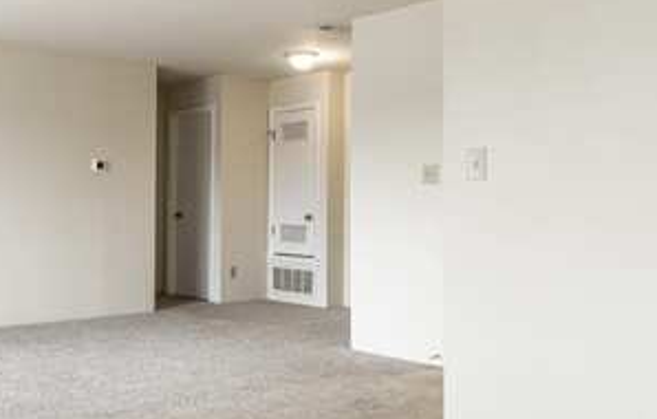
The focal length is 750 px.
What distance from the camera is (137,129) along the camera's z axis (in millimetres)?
7549

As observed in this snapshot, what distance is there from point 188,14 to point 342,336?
9.69ft

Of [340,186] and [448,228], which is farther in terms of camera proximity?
[340,186]

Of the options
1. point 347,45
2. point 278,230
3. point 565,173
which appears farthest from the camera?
point 278,230

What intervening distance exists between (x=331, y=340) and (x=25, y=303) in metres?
2.85

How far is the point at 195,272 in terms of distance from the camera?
8.69 meters

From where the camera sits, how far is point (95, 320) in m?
6.91

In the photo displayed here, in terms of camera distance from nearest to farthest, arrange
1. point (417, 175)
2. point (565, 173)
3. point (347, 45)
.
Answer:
point (565, 173)
point (417, 175)
point (347, 45)

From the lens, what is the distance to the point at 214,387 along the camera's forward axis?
456 centimetres

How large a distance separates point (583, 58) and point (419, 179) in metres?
2.51

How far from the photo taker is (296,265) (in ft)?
27.3

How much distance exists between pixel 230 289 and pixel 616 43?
19.1 feet

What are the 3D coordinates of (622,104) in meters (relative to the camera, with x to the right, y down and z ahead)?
(1.15, -0.42, 3.22)

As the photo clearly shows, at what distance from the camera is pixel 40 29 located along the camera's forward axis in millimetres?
5969

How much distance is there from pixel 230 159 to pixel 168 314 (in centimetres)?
194

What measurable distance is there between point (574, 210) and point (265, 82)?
5875mm

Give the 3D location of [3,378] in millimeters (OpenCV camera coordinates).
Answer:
(-2080, 1086, 4542)

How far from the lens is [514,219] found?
11.6 ft

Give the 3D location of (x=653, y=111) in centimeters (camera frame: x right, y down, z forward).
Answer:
(124, -38, 313)

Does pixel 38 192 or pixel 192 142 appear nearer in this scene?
pixel 38 192

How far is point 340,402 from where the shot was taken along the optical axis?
14.2ft

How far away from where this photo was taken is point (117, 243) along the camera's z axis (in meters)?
7.38
